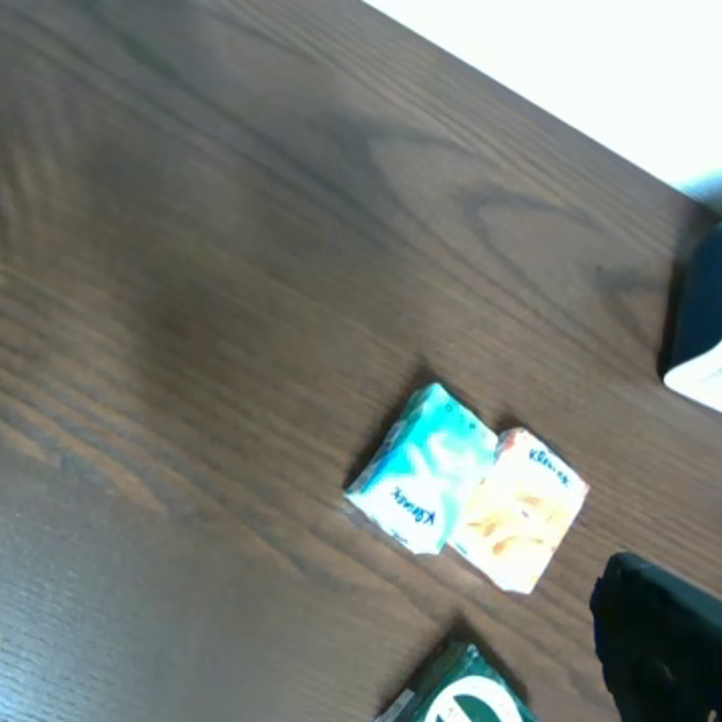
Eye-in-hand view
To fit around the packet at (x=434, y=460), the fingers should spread 4.8 cm.
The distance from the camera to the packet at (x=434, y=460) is 33.3 cm.
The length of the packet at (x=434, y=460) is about 7.6 cm.
